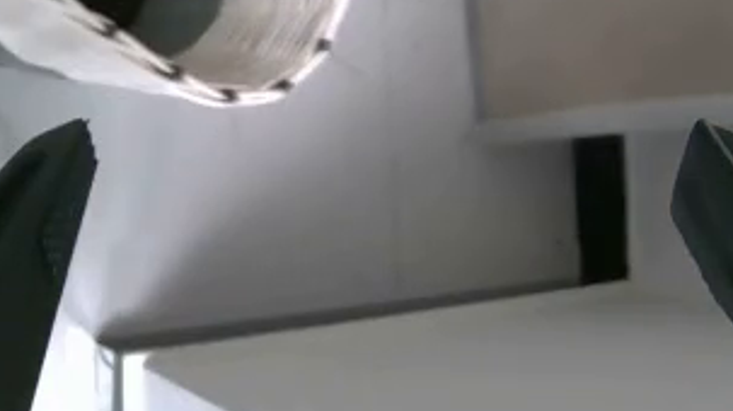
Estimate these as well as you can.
What's the depth of the spot at pixel (618,267) in this frame? No need to be exact. Roughly 1.28m.
Distance of the spot at pixel (344,184) relative to the spot at pixel (497,206)? No need to be exact. Roughly 0.28m.
Estimate depth: the spot at pixel (601,10). No need to be exact. Roughly 1.02m.
Which is the more distant of the spot at pixel (156,216) and the spot at pixel (497,206)? The spot at pixel (497,206).
How far does the spot at pixel (281,274) lie from the point of view of this shot? No need to be exact. Roughly 0.96m.
How far from the camera would you say the spot at pixel (185,296) is? No need to be exact. Roughly 0.88m.
